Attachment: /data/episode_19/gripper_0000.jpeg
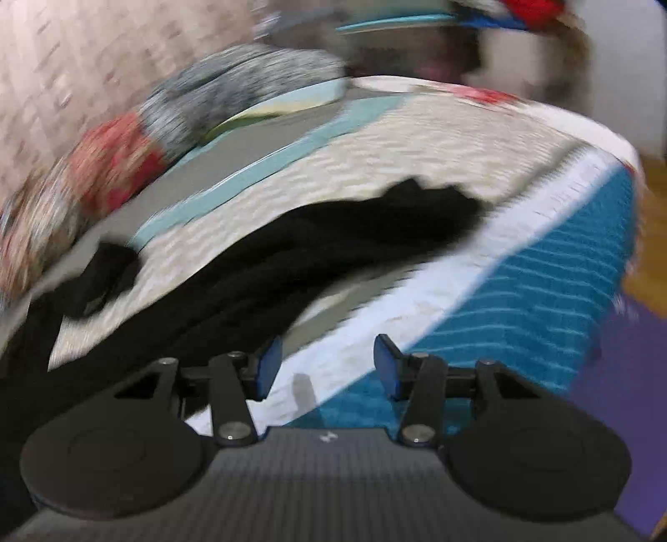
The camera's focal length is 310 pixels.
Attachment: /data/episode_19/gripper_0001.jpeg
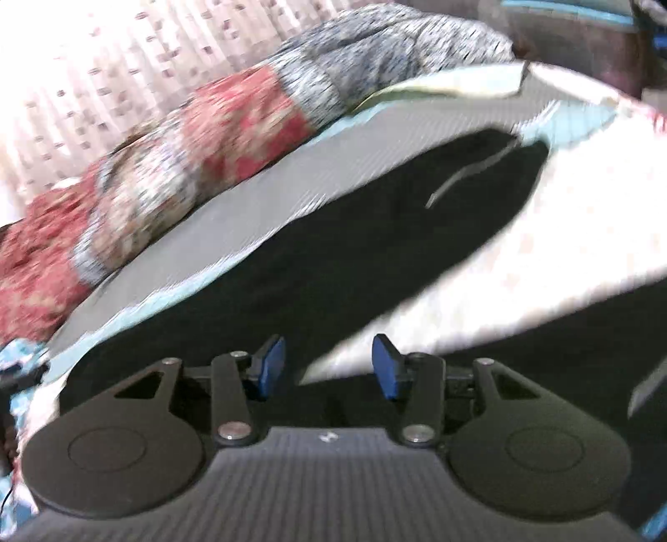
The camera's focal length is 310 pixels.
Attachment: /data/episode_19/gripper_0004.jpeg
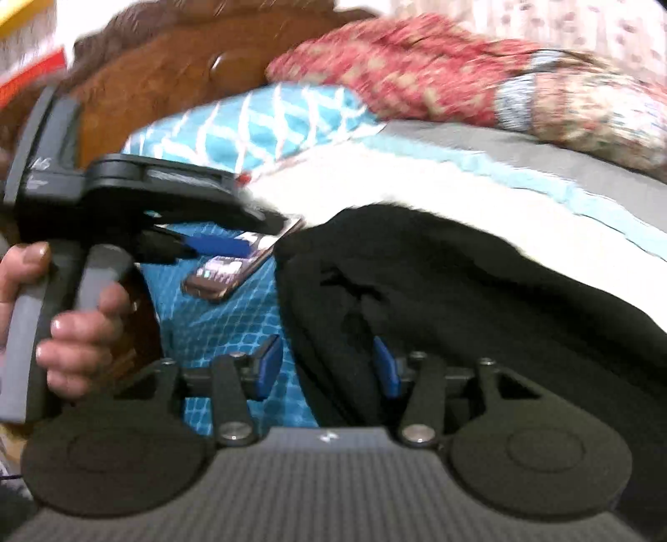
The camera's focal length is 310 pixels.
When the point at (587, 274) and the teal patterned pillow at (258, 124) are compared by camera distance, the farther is the teal patterned pillow at (258, 124).
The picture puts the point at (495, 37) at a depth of 92 centimetres.
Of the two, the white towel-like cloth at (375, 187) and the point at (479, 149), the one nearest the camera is the white towel-like cloth at (375, 187).
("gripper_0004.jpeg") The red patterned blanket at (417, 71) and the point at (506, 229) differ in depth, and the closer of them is the point at (506, 229).
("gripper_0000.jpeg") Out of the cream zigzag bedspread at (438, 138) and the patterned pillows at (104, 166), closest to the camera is the cream zigzag bedspread.
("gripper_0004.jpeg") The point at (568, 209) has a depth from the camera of 32 centimetres.
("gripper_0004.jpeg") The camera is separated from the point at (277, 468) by 5 centimetres.
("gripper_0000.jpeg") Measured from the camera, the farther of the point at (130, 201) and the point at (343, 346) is the point at (130, 201).
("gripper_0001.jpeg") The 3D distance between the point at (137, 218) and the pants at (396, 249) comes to 56 centimetres.
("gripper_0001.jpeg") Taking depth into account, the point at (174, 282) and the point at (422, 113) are 51 centimetres apart.
